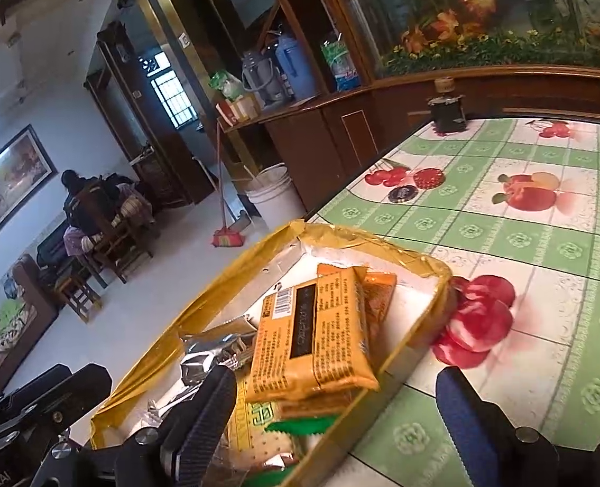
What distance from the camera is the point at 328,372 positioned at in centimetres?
16.0

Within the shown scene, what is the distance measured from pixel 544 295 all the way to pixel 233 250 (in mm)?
2173

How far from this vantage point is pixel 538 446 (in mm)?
53

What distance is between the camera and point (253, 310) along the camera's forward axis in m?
0.317

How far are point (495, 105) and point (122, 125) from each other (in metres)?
4.782

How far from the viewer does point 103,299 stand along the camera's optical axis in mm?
2862

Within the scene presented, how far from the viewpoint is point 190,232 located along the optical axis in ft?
9.989

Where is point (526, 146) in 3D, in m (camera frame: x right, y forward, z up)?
(0.307, 0.358, 0.147)

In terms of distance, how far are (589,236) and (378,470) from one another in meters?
0.258

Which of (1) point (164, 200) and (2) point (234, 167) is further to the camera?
(1) point (164, 200)

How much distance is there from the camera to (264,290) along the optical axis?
33.0 cm

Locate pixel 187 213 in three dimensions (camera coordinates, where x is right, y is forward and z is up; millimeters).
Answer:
(-1305, 3619, 373)

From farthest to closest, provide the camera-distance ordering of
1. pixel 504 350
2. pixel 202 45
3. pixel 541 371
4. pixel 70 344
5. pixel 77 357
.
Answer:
1. pixel 70 344
2. pixel 77 357
3. pixel 202 45
4. pixel 504 350
5. pixel 541 371

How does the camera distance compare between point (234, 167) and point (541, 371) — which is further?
point (234, 167)

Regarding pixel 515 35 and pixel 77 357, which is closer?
pixel 515 35

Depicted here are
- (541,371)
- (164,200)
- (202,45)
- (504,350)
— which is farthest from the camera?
(164,200)

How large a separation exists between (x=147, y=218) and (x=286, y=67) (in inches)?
96.47

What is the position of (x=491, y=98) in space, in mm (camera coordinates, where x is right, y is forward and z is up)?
(668, 948, 553)

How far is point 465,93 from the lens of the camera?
1.008 metres

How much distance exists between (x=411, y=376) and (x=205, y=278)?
2084mm

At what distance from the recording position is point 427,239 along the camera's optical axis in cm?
29.5

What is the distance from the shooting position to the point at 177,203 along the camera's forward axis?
404.1 cm

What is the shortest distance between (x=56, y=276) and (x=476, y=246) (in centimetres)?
460.1
